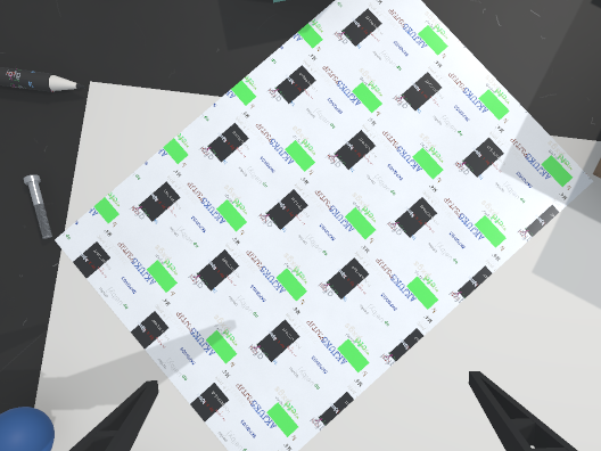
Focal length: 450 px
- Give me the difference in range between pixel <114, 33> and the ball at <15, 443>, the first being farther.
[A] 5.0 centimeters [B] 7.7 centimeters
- A
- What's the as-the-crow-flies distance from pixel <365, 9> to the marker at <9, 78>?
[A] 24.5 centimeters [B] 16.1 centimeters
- A
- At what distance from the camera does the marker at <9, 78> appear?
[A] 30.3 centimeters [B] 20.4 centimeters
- A
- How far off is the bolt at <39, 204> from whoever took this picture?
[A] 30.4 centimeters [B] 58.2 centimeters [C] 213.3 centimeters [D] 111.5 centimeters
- A
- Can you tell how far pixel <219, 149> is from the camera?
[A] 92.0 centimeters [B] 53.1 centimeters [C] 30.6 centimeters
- C
